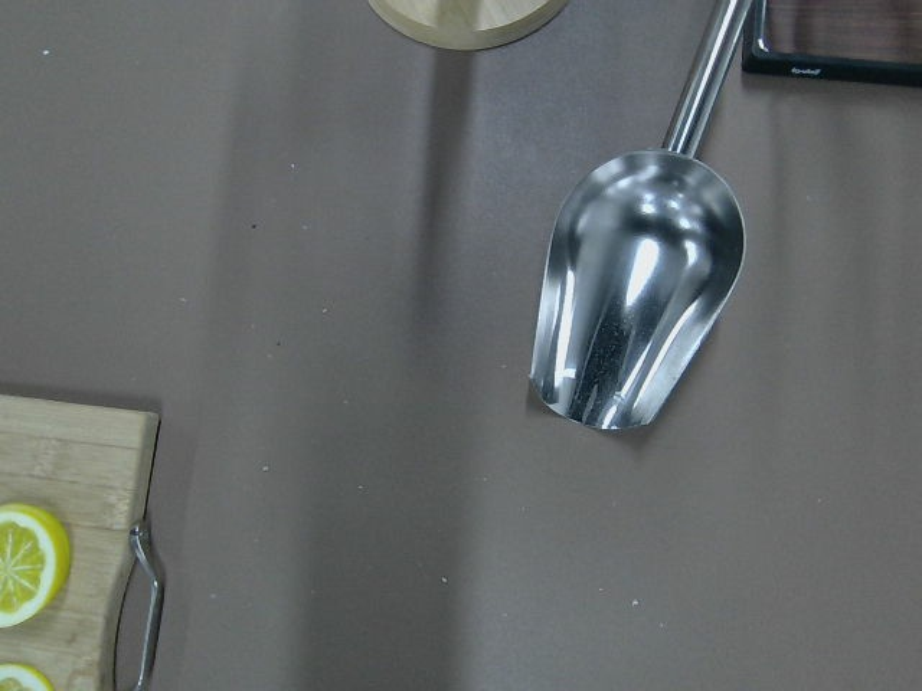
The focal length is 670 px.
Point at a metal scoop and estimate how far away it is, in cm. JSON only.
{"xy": [641, 308], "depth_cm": 35.4}
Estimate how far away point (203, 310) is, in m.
0.395
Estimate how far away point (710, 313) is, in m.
0.349
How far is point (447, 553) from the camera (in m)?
0.368
